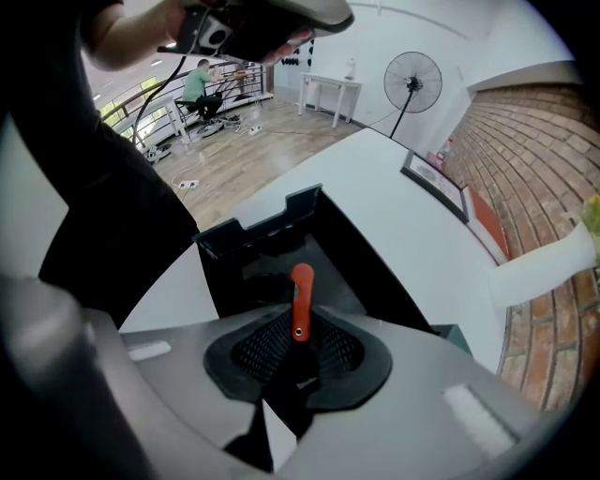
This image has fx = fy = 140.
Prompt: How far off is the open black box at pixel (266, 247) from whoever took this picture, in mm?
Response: 163mm.

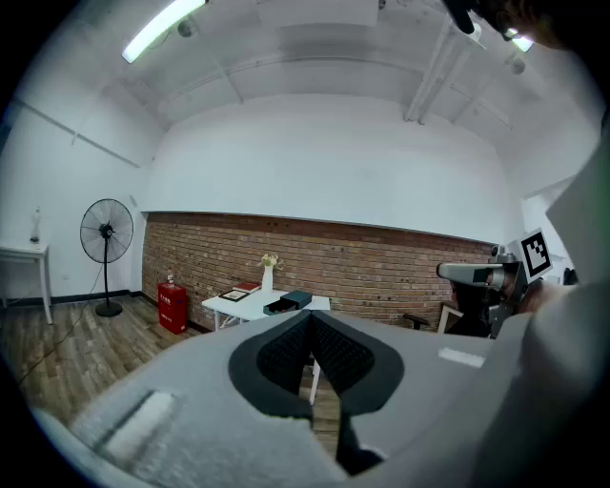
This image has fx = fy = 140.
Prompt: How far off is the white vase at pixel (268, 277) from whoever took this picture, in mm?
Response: 1203mm.

